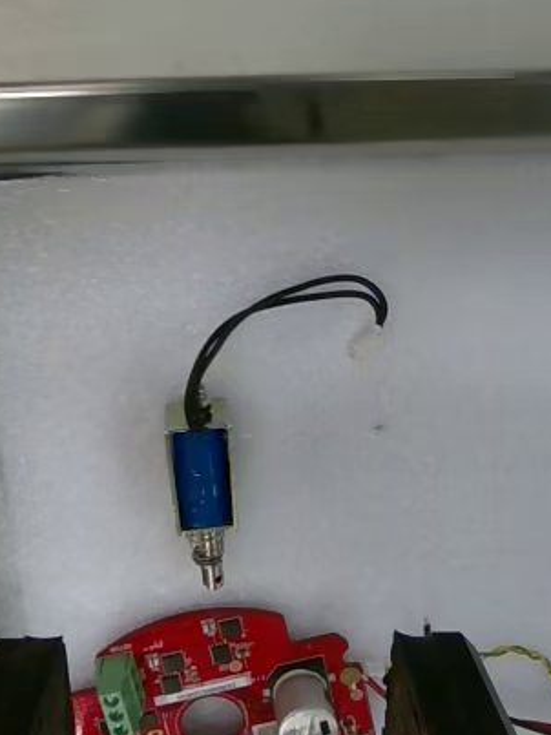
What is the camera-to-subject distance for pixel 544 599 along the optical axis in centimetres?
22.0

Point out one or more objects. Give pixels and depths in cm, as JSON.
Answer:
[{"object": "metal tray", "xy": [269, 101], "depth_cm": 12.3}]

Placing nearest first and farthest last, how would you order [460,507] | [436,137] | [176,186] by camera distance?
[436,137], [176,186], [460,507]

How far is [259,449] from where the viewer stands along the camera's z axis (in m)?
0.185

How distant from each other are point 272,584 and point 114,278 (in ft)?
0.322

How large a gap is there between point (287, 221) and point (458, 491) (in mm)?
90

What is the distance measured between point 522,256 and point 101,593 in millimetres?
140

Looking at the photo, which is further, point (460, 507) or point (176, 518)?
point (460, 507)

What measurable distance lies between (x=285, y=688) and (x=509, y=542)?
0.075 meters

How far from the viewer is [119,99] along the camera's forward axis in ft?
0.394

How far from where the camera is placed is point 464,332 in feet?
0.589

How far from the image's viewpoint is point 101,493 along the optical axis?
184mm

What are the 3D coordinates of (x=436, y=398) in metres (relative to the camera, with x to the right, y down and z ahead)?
(0.041, 0.008, 0.186)

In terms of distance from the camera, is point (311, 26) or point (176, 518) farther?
point (176, 518)

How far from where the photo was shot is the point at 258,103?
12.3cm

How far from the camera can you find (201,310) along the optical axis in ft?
0.548

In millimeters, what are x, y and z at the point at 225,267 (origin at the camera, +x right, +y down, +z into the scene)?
(-12, -23, 163)

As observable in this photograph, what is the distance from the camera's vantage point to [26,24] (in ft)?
0.454
